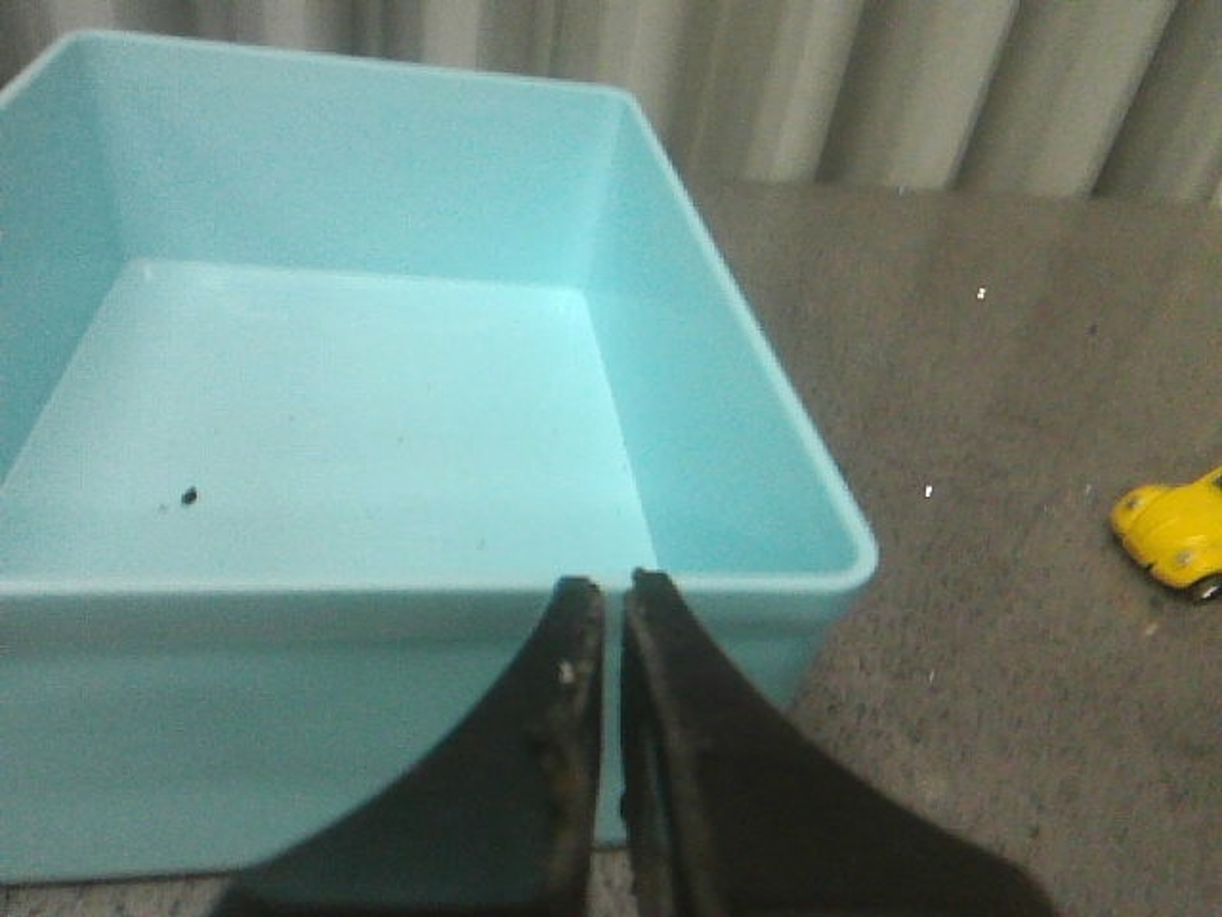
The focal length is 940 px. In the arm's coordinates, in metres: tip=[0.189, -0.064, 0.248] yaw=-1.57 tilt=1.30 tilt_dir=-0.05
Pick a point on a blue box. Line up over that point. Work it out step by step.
Blue box: pixel (379, 348)
Going straight down, the gripper lands: below the image
Error right in the image ≈ -0.072 m
Error up in the image ≈ 0.275 m
Image right, in the arm's axes = (cos(yaw), sin(yaw)) = (cos(-1.57), sin(-1.57)) = (0.001, -1.000)
Image up, in the arm's axes = (-sin(yaw), cos(yaw)) = (1.000, 0.001)
Move = error right * image right + error up * image up = -0.072 * (0.001, -1.000) + 0.275 * (1.000, 0.001) = (0.275, 0.072) m
Target = tip + move = (0.189, -0.064) + (0.275, 0.072) = (0.464, 0.008) m
Length of the move = sqrt(0.275^2 + 0.072^2) = 0.284 m
Already lined up (within 0.02 m)? 0.284 >= 0.02, so no
